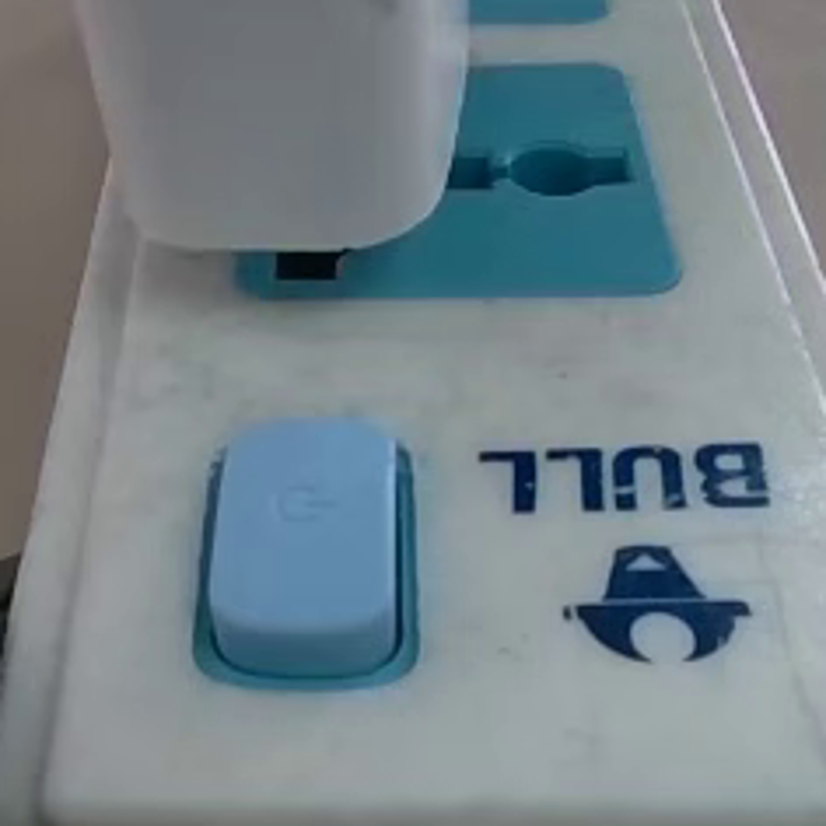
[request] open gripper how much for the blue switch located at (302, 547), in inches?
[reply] 0.4 in
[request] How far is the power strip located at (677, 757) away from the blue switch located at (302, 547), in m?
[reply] 0.024 m
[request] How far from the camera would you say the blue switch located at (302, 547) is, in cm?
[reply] 8.2 cm
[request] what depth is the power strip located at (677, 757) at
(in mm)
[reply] 75 mm
